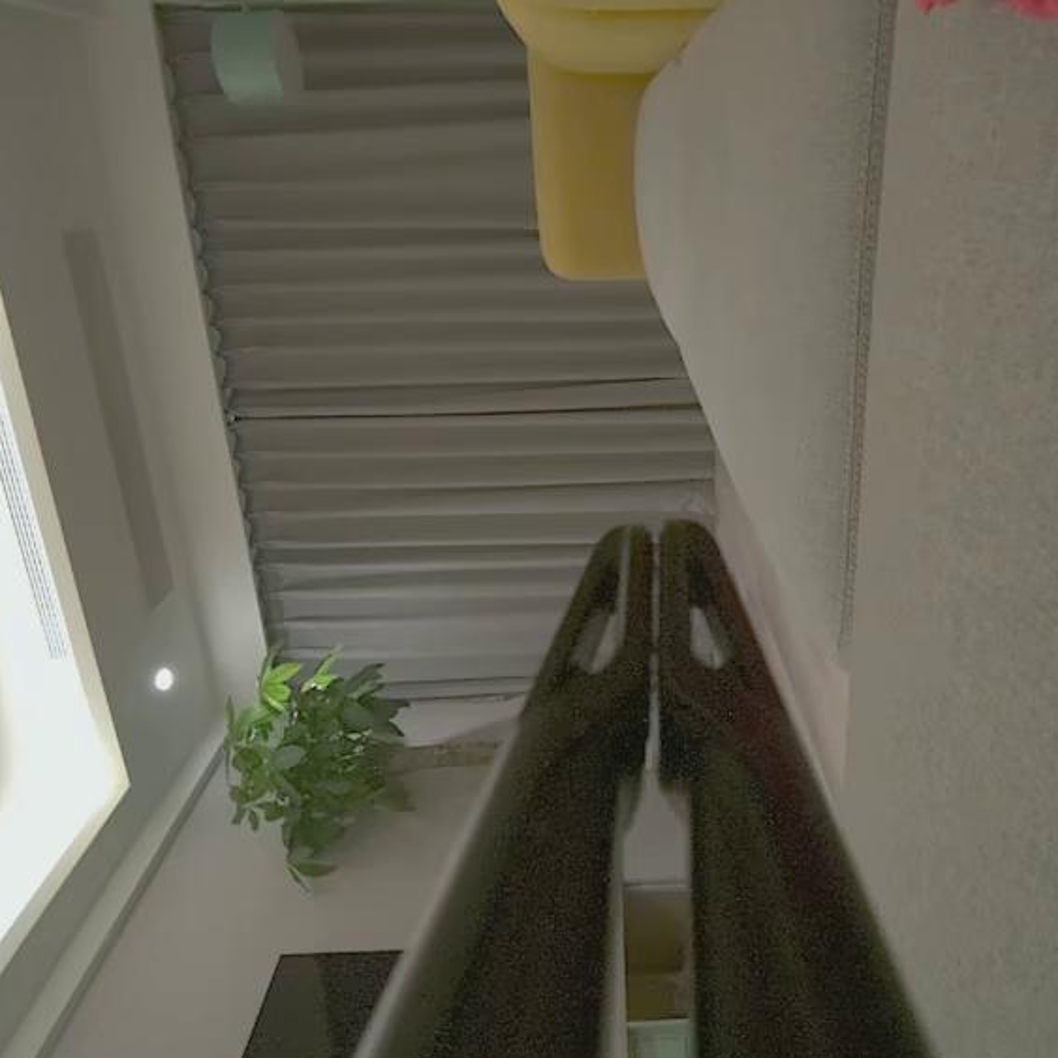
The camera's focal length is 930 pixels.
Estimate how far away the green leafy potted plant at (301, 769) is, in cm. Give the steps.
Actual size ≈ 59.6 cm
Opposite edges: (227, 777), (390, 761)
Apparent size = sqrt((390 - 227)^2 + (777 - 761)^2) = 164 px
Depth = focal length * actual size / apparent size = 930 * 59.6 / 164 = 338.0 cm
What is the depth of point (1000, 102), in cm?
24.8
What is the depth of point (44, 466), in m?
3.05
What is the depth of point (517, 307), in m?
3.74
